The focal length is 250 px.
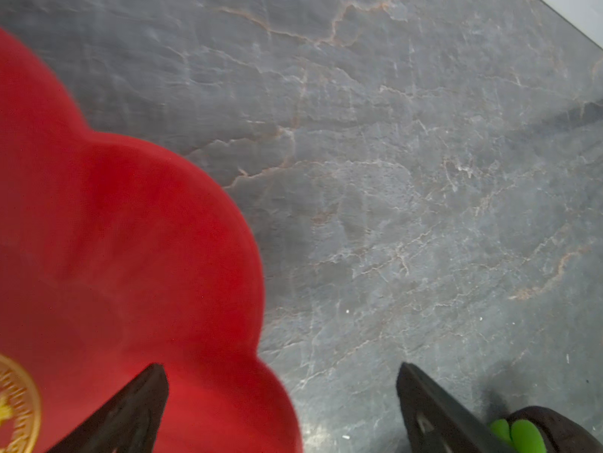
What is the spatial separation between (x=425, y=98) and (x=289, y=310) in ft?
0.65

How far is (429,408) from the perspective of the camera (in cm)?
7.5

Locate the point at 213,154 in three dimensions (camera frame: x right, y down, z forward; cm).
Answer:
(-5.1, -3.8, 14.0)

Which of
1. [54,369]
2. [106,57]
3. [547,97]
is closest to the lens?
[54,369]

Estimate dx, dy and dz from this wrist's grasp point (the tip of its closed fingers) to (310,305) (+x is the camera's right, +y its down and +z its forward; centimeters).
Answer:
(1.3, -0.6, 6.5)

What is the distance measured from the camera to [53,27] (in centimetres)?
11.2

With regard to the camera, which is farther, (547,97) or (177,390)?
(547,97)

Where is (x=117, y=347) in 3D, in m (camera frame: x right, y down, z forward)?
(-0.087, 0.053, 0.111)

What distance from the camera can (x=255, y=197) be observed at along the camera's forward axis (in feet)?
0.49

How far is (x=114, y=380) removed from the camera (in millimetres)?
110

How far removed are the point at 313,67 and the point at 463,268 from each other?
19.2 centimetres

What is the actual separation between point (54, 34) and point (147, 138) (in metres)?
0.06

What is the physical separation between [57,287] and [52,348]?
0.080ft

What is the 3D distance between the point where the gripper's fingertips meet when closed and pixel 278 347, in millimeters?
55

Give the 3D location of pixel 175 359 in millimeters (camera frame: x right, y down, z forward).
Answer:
(-60, 58, 114)

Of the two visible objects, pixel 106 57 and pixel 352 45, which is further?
pixel 352 45

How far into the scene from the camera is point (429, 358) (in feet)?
0.65

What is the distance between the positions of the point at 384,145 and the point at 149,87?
159mm

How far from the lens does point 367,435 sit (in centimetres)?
16.7

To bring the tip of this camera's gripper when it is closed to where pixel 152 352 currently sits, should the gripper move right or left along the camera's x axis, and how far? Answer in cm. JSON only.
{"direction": "left", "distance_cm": 6.4}

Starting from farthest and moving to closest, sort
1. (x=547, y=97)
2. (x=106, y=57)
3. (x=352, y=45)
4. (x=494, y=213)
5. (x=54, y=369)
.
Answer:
(x=547, y=97)
(x=494, y=213)
(x=352, y=45)
(x=106, y=57)
(x=54, y=369)

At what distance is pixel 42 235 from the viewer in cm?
10.1

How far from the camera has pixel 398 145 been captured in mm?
204

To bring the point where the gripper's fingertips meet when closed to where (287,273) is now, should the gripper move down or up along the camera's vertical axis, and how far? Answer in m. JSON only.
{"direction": "up", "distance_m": 0.026}

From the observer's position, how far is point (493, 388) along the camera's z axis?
8.92 inches

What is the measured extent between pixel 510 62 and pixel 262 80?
0.29 metres
